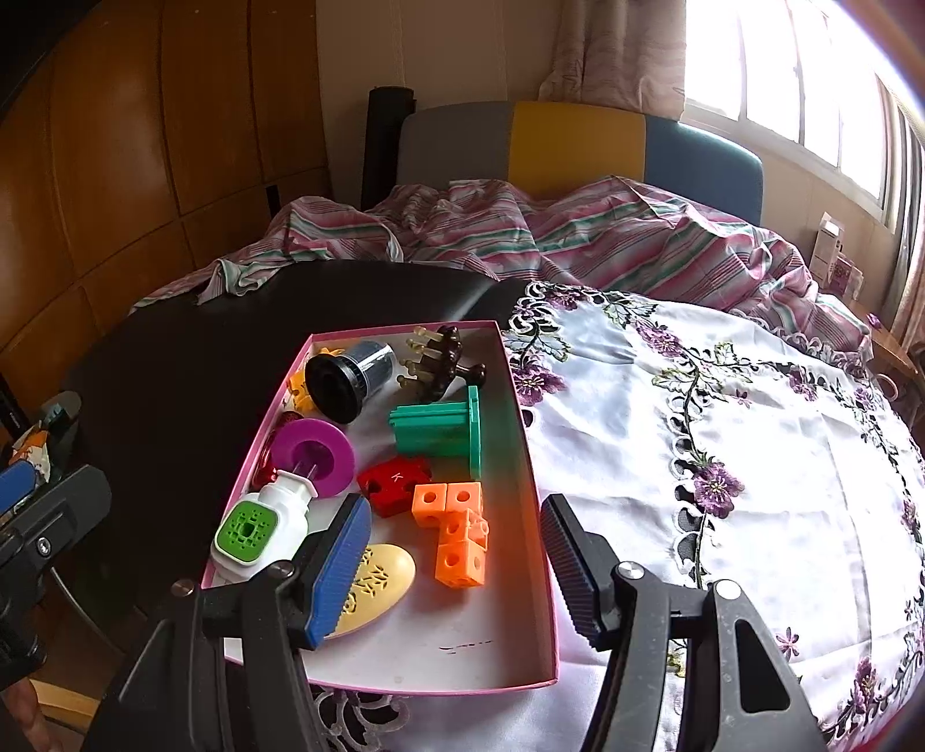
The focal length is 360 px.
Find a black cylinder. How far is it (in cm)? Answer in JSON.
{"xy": [347, 379], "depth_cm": 24.6}
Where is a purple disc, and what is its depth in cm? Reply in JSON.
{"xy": [315, 452], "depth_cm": 21.6}
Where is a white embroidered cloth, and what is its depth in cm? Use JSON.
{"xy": [722, 440], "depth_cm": 25.6}
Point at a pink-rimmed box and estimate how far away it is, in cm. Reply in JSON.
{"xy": [517, 559], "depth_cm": 18.8}
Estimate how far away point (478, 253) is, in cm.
63.5
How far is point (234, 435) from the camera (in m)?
0.281
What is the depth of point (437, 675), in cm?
14.0
